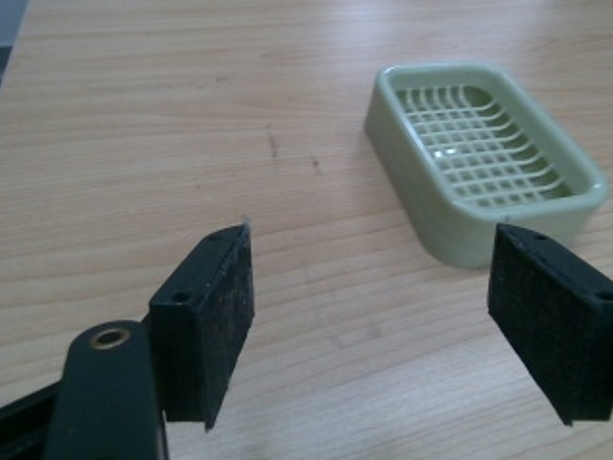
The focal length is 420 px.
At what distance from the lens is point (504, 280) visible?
9.3 cm

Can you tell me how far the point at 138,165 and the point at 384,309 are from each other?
143 millimetres

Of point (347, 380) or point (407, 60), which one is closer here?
point (347, 380)

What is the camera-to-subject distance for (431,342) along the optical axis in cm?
16.5

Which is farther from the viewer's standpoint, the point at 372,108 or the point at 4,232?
the point at 372,108

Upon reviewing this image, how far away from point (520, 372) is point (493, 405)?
19 millimetres

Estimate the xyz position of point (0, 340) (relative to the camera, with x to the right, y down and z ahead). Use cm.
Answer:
(-11.1, 4.0, 15.6)

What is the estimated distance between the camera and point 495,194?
191 millimetres

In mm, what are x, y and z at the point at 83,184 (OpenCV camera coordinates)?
(-109, -22, 207)

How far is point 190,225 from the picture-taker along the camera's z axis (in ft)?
0.641

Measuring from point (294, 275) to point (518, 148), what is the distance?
13.8 cm

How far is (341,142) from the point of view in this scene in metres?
0.240

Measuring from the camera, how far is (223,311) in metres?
0.080

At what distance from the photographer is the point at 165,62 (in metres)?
0.281

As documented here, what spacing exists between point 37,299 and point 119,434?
144 mm

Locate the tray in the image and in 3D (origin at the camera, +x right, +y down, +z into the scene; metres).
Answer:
(422, 198), at (0.056, -0.015, 0.197)

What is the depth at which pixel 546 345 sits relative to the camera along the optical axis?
0.255ft
